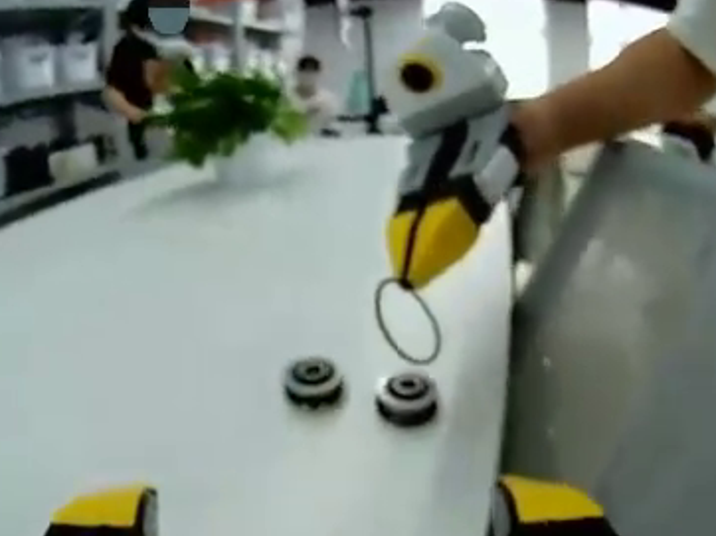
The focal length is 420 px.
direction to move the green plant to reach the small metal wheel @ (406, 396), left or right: right
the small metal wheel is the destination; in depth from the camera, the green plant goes closer
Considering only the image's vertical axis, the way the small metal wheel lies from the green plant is down.
